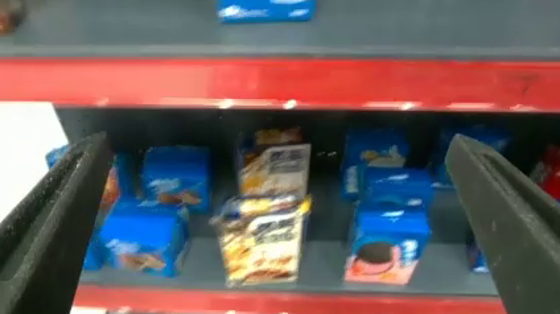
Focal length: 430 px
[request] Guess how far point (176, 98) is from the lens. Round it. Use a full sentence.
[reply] Point (176, 98) has a depth from the camera of 36cm.
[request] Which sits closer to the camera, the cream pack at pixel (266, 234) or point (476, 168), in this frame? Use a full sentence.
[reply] Comparing how far the cream pack at pixel (266, 234) and point (476, 168) are from the camera, the nearer is point (476, 168).
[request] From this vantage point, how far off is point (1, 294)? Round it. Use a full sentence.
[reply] Point (1, 294) sits 7cm from the camera.
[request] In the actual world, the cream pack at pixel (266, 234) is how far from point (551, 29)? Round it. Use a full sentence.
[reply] The real-world distance between the cream pack at pixel (266, 234) and point (551, 29) is approximately 37cm.
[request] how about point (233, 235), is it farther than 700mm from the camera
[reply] no
